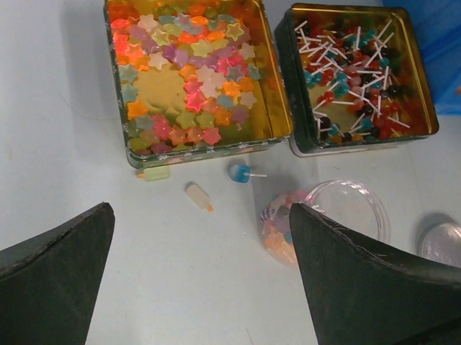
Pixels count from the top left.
Measured left/right from the fingertips, the blue bin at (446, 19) sits 28.7 centimetres right.
Looking down the gripper's axis, the fingertips are behind the blue bin by 28.3 centimetres.
